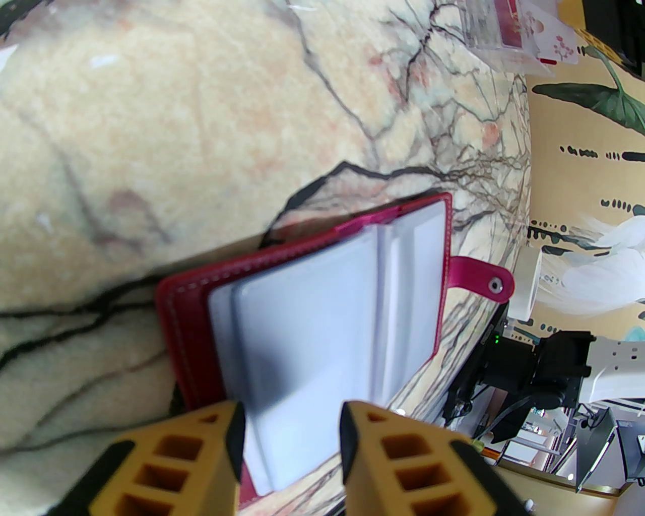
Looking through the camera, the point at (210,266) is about 79mm away.
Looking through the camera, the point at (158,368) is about 77mm away.
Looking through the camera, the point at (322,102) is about 98mm away.
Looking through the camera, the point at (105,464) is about 50mm away.
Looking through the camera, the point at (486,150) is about 223mm away.
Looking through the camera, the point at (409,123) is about 135mm away.
